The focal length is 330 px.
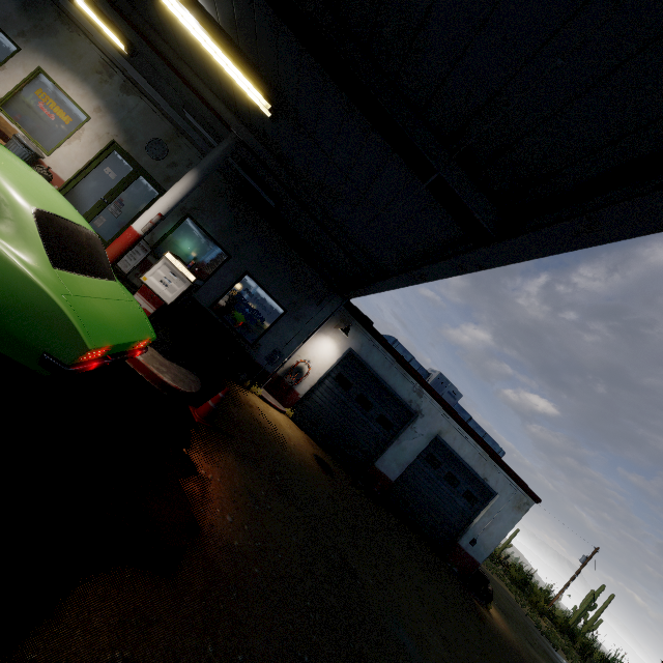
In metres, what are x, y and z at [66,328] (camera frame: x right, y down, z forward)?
(-2.33, -0.02, 2.92)

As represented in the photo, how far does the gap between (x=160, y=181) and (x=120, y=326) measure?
7.53 metres

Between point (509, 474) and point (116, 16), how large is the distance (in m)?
17.3

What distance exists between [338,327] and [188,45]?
7966mm

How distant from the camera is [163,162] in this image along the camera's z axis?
945 cm

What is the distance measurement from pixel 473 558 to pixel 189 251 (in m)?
14.9

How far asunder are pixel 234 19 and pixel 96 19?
6.33 m

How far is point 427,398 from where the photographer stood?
39.4 ft

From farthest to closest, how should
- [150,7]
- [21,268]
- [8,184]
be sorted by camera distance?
[150,7], [8,184], [21,268]

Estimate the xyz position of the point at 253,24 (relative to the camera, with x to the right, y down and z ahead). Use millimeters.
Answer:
(-834, -3276, 3535)

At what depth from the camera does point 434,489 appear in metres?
12.4

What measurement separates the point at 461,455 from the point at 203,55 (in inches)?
524

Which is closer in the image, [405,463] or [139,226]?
[139,226]

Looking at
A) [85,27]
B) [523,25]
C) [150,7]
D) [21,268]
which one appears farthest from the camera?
[85,27]

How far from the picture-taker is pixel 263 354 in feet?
33.3

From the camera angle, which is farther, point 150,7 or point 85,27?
point 85,27

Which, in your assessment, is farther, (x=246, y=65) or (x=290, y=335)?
(x=290, y=335)

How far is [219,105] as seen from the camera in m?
5.97

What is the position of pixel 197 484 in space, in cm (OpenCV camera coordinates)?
(-174, 198, 429)

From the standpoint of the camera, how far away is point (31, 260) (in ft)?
9.70

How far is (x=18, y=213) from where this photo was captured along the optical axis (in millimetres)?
2990

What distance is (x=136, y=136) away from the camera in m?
9.31

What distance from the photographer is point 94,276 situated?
3844mm
